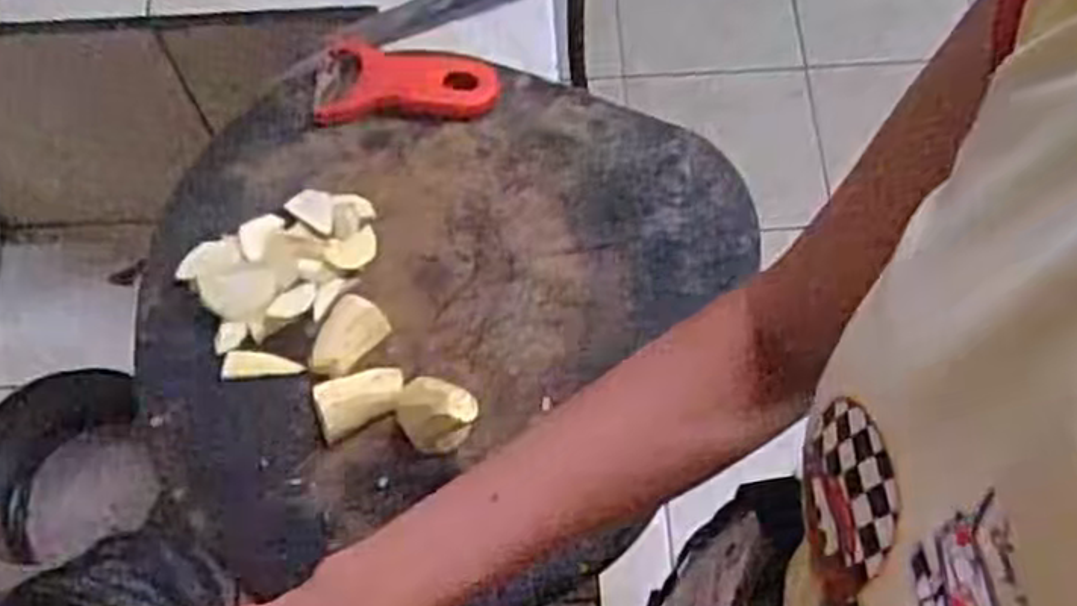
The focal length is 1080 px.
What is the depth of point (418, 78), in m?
0.686
